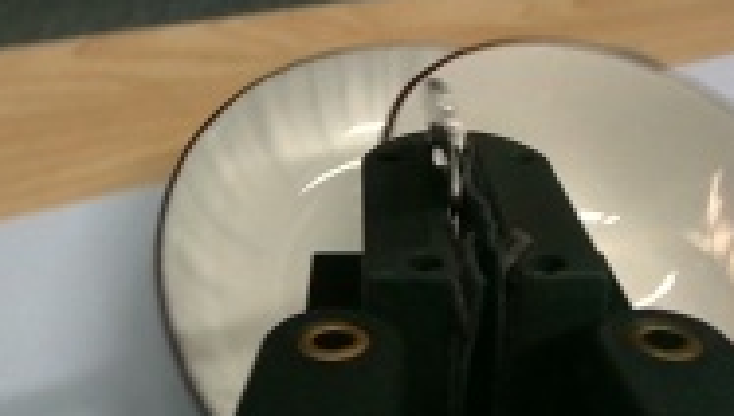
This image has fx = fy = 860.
Question: Camera distance of the spot at 555,272? Tell me briefly.
Answer: The depth of the spot at 555,272 is 8.1cm.

Question: Find out if the spot at 669,331 is farther than 3.5cm from the camera
Answer: Yes.

Question: Quick sanity check: the spot at 347,64 more than 40cm out from the camera?
Answer: No.

Question: From the spot at 347,64, how far is the spot at 484,288? Tell me briefly.
Answer: As the crow flies, the spot at 347,64 to the spot at 484,288 is 18.8cm.

Question: Let me know the depth of the spot at 21,170. Tell me briefly.
Answer: The camera is separated from the spot at 21,170 by 27.5cm.

Question: What depth does the camera see the spot at 567,339 at? Tell me briefly.
Answer: The camera is separated from the spot at 567,339 by 8.1cm.

Question: the depth at the spot at 484,288? Tell me briefly.
Answer: The distance between the lens and the spot at 484,288 is 8.6cm.

